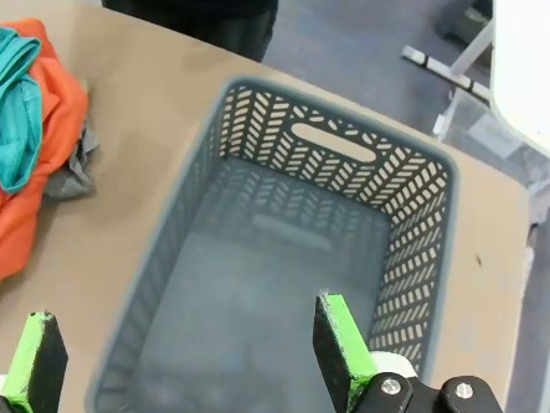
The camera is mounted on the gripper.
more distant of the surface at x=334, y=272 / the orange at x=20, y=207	The surface at x=334, y=272.
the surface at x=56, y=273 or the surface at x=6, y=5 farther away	The surface at x=6, y=5.
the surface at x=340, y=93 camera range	167.9 centimeters.
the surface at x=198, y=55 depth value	52.6 centimeters.
